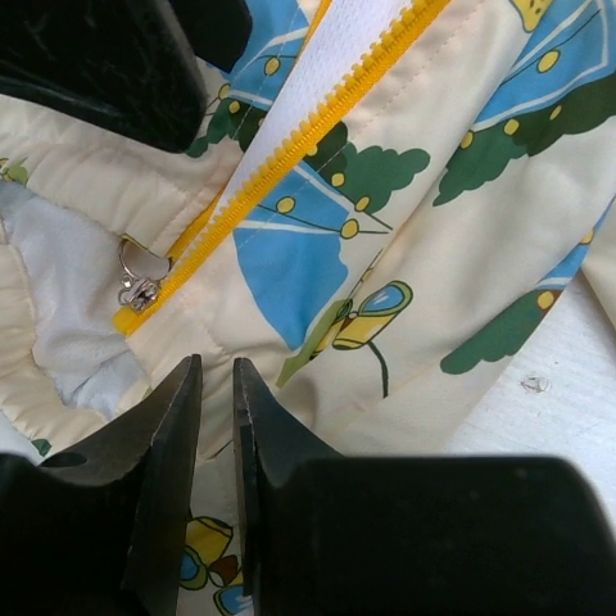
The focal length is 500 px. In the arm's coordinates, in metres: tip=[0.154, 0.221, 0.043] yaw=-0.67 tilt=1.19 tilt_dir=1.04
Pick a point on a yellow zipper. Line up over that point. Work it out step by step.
Yellow zipper: at (415, 18)
Spot straight below the gripper: (220, 373)
Gap right in the image: about 0.064 m
Gap up in the image: about 0.087 m
Image right, in the arm's axes = (cos(yaw), sin(yaw)) = (cos(-0.67), sin(-0.67)) = (0.784, -0.621)
Image up, in the arm's axes = (-sin(yaw), cos(yaw)) = (0.621, 0.784)
Move = gap right * image right + gap up * image up = 0.064 * (0.784, -0.621) + 0.087 * (0.621, 0.784) = (0.104, 0.028) m
Goal = tip + move = (0.154, 0.221) + (0.104, 0.028) = (0.258, 0.249) m
Distance to move = sqrt(0.104^2 + 0.028^2) = 0.108 m
Lined up already (within 0.02 m)? 0.108 >= 0.02, so no
